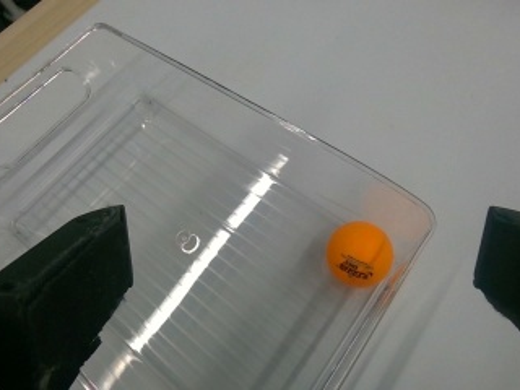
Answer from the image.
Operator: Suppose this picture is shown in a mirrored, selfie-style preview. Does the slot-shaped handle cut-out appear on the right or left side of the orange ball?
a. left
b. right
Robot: b.
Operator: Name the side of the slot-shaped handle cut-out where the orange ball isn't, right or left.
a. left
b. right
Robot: a.
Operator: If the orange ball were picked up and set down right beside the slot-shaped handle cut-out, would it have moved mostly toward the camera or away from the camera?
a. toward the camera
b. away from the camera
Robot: b.
